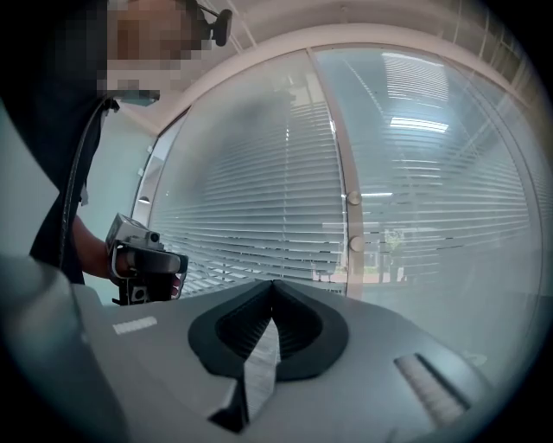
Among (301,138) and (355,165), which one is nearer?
(355,165)

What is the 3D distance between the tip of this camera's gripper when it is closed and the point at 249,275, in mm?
283

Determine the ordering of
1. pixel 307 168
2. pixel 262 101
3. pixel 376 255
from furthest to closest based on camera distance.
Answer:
pixel 262 101 > pixel 307 168 > pixel 376 255

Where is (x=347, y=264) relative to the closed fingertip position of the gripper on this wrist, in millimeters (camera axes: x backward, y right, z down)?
(-152, 167, 47)

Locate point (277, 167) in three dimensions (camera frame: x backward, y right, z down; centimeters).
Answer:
(-39.8, 0.8, -16.4)

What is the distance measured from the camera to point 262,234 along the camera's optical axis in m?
0.372

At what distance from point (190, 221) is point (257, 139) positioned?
438 millimetres

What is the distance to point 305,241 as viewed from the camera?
32.1 cm

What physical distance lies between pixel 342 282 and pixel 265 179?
0.359 metres

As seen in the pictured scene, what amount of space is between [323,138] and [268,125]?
0.240 meters

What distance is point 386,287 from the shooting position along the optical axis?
19.8 centimetres

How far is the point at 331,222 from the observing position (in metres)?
0.300

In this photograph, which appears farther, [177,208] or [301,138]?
[177,208]

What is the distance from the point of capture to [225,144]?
1.731 feet

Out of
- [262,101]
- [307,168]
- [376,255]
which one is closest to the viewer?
[376,255]

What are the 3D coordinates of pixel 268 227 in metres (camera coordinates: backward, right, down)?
(-0.370, -0.020, 0.023)

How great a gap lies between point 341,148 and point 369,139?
0.277 ft

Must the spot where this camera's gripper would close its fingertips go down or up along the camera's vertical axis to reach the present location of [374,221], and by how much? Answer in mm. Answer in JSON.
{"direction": "up", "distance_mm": 49}

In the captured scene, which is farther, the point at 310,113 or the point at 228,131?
the point at 228,131

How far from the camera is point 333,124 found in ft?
1.074

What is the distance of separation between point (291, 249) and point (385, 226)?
227mm

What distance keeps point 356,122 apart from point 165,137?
1.936 m

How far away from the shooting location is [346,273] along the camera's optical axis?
0.867 feet

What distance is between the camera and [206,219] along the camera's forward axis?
471 millimetres

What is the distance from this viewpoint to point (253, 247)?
0.374 metres

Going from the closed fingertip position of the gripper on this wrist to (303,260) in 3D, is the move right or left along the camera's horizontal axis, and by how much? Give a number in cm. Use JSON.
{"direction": "right", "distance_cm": 7.8}

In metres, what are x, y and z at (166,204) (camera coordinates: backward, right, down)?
(-0.622, -0.629, -0.083)
